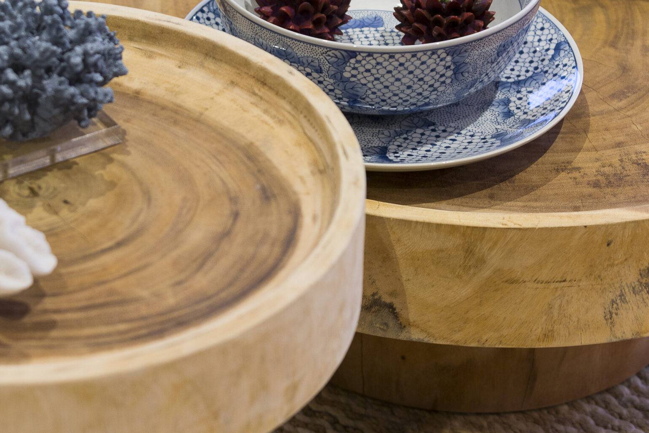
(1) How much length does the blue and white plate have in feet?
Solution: about 1.2 ft
